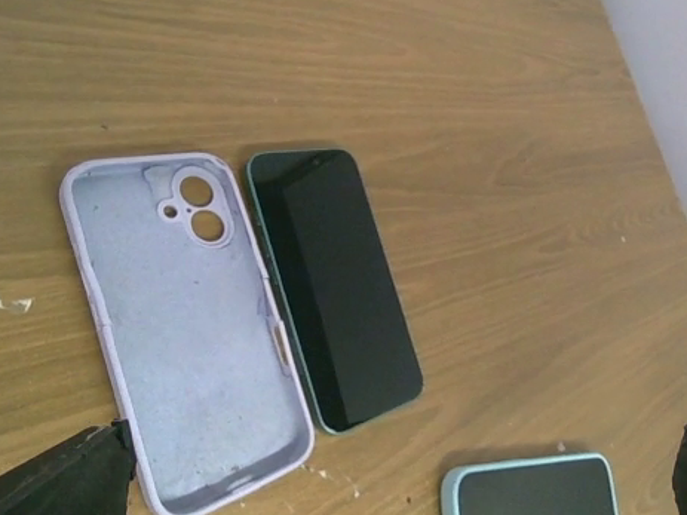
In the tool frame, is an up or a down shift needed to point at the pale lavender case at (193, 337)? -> Down.
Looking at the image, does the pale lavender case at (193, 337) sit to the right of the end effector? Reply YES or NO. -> NO
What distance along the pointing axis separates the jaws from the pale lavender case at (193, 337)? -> 0.14 meters forward.
